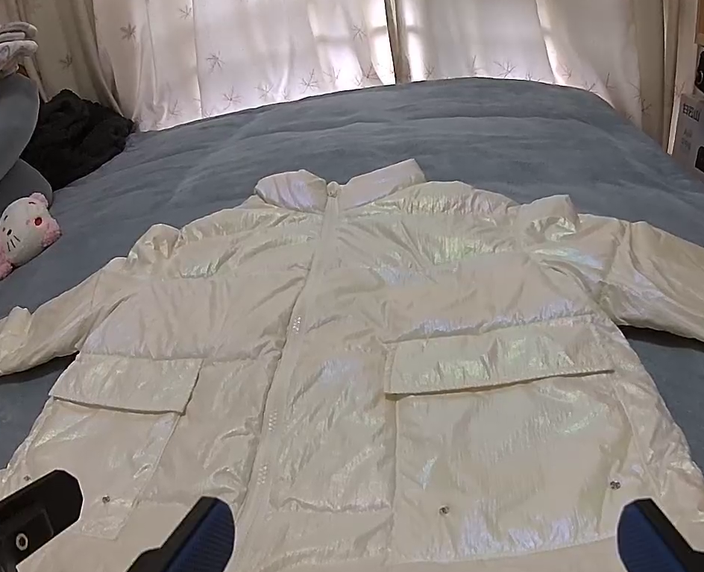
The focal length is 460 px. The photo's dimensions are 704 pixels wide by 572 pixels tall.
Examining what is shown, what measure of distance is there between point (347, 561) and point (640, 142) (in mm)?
840

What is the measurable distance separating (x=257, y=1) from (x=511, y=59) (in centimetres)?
74.2

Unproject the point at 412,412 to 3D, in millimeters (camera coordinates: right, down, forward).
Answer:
(39, 83, 292)

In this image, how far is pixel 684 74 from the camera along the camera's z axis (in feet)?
3.137

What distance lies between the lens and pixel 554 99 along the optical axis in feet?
3.132

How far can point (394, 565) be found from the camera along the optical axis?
198 mm

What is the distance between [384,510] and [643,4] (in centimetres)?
133.5

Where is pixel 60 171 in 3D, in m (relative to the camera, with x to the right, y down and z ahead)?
(-0.864, -0.370, 1.134)

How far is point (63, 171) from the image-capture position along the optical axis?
1.136 m

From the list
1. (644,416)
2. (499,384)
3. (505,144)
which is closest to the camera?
(644,416)

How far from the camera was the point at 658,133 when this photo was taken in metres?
1.065

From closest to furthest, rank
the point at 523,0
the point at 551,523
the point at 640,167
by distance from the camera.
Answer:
1. the point at 551,523
2. the point at 640,167
3. the point at 523,0

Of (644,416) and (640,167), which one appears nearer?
(644,416)

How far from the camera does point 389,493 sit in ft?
0.805

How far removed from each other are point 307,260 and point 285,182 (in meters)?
0.180

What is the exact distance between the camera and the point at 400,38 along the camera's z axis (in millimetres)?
1185

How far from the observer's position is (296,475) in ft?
0.886

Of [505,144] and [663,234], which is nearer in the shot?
[663,234]

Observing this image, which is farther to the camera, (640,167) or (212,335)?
(640,167)

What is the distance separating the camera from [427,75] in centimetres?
123.6

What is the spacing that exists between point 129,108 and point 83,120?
165 mm

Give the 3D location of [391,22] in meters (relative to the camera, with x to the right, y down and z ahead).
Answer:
(0.078, -0.758, 1.158)

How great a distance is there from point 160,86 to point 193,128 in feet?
0.845
